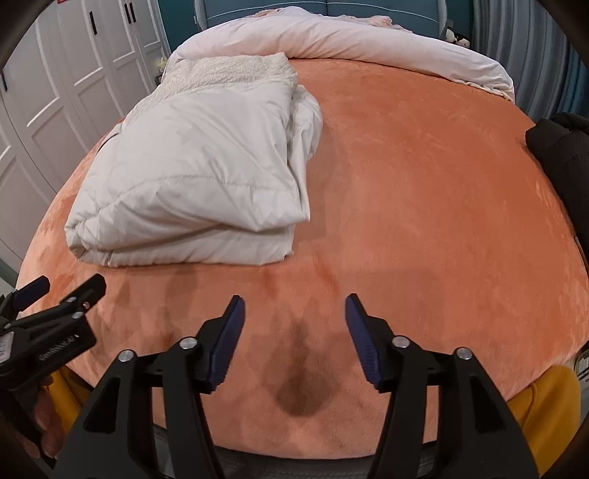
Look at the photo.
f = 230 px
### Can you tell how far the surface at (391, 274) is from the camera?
Approx. 17.4 centimeters

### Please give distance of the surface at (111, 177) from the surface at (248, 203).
Approx. 12.6 centimeters

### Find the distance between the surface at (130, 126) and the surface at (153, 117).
Approx. 4.0 centimeters

